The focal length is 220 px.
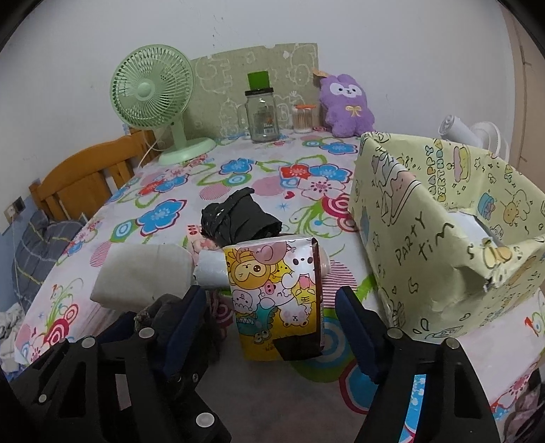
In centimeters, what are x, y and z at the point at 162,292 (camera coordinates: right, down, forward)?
(-8.5, 5.3, 14.5)

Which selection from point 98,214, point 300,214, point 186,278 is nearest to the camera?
point 186,278

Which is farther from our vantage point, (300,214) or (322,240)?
(300,214)

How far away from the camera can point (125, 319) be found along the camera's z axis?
114 millimetres

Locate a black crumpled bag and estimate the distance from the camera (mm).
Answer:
(237, 217), 177 mm

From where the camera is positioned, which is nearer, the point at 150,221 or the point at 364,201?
the point at 364,201

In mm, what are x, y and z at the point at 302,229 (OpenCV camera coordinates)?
(32, 8, 231)

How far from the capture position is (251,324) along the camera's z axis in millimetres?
111

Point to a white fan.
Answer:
(473, 132)

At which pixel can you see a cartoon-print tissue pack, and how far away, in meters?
(276, 298), 0.111 meters

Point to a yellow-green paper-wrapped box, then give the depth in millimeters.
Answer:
(448, 238), 65 millimeters

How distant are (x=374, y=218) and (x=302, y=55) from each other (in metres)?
0.608

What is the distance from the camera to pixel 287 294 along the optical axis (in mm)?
111

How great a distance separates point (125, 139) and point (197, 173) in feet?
1.427

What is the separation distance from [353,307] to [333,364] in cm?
6.1

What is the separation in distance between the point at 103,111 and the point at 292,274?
2.884 feet

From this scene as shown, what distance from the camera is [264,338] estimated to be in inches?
4.33

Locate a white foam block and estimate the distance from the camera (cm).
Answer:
(145, 273), 15.1 cm

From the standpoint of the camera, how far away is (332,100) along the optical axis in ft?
1.630

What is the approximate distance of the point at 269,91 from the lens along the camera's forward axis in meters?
0.459

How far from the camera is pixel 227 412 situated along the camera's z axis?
3.68 inches

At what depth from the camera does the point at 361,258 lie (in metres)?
0.187
